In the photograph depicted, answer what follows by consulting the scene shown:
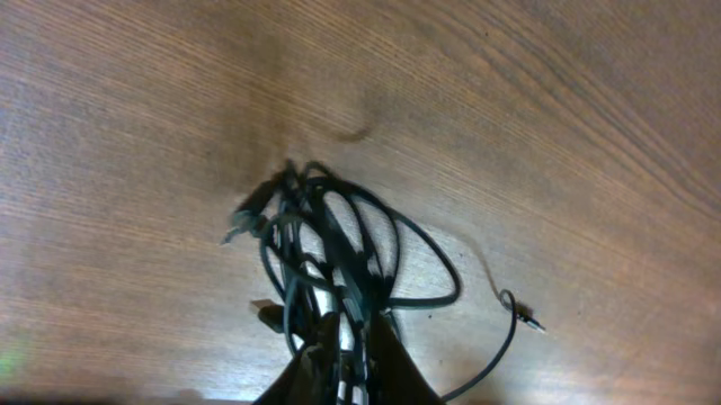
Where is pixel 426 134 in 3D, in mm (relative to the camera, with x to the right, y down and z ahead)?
(42, -44, 236)

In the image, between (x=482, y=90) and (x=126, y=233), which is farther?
(x=482, y=90)

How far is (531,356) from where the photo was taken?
0.390 metres

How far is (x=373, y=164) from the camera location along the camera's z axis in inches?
9.23

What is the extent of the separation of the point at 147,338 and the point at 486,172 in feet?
0.848

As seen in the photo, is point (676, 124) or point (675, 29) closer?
point (675, 29)

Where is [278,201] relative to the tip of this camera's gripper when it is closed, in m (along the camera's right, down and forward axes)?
(-0.050, -0.034, 0.130)

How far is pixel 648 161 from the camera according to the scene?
0.311 m

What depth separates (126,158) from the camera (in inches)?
7.47

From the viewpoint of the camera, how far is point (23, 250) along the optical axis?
0.194 metres

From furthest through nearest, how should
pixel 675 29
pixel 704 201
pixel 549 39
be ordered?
pixel 704 201 → pixel 675 29 → pixel 549 39

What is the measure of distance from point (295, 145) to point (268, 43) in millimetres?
56

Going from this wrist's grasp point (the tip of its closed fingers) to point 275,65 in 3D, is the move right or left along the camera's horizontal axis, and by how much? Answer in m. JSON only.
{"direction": "left", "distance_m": 0.044}

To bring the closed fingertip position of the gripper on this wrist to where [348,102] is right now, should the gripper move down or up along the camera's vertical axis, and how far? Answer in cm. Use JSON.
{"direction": "up", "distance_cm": 9.2}

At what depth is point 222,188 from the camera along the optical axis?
0.695ft

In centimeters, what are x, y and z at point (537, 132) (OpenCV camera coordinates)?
(12.7, -5.1, 26.2)

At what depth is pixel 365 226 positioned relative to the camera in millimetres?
253

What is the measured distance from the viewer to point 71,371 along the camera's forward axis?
0.234 m

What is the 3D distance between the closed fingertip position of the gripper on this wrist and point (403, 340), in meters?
0.241

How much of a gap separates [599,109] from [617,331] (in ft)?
0.964

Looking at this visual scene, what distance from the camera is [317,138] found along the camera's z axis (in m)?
0.216

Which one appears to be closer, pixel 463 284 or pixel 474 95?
pixel 474 95

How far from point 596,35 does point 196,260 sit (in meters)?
0.300

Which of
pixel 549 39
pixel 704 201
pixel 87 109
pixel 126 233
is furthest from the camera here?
pixel 704 201

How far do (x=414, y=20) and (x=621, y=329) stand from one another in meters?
0.431

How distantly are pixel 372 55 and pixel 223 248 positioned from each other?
146 millimetres

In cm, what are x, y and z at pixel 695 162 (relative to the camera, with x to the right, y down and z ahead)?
(30.5, -3.7, 33.0)
